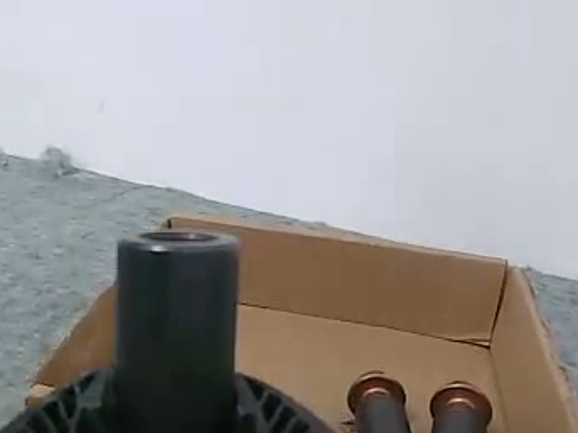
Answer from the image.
### Where along the depth axis is the sleeve located at 177,352, counting from the camera?
11.0 cm.

### Where along the depth axis is the point at 112,78, counting from the camera?
51.5 cm.

### Where along the depth axis is the point at 342,358, counting from the camera?
33.4 cm.

### Where along the depth axis is the point at 76,427, counting from the camera?
10.1 cm.

### Where along the depth axis is the point at 575,130, counting from the camera?
43.7 cm.

### Where along the depth axis is the point at 541,221, counting from the camera?
45.9 cm.

### I need to know: is the point at 432,337 over 25 cm from the camera? Reply YES or NO.
YES.

### I want to know how far the point at 21,17 is from the camera.
52.0 cm.

